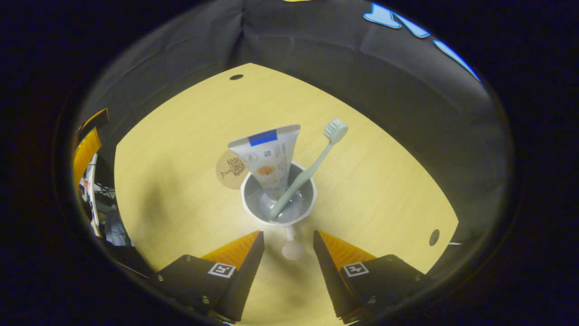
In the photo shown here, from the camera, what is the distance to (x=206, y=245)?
18.7cm

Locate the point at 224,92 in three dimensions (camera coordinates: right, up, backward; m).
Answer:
(-0.225, 0.289, -0.397)

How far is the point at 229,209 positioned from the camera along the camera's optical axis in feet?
0.733

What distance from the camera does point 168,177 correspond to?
0.806 feet

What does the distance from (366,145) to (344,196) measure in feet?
0.517

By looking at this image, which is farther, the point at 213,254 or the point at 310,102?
the point at 310,102

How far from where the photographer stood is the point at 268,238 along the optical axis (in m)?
0.202

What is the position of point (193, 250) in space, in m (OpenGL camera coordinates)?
(-0.176, -0.173, -0.177)

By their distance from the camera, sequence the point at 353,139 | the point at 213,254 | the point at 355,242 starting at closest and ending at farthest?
1. the point at 213,254
2. the point at 355,242
3. the point at 353,139

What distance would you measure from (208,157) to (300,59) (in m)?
0.573

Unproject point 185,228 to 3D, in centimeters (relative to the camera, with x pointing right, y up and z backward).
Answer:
(-19.8, -13.2, -19.7)

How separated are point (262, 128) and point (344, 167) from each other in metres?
0.202

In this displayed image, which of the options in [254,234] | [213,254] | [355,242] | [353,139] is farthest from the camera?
[353,139]

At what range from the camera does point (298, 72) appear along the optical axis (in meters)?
0.515

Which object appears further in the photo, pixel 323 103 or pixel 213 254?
pixel 323 103

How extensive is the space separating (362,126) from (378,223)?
0.902 ft

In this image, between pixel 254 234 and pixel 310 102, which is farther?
pixel 310 102

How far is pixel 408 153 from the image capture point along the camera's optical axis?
305mm

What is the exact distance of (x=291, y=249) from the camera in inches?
4.40

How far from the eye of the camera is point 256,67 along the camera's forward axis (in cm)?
52.0

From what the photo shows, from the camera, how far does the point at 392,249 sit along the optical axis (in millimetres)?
178

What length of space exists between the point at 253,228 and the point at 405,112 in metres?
0.498

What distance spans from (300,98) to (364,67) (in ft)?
0.809
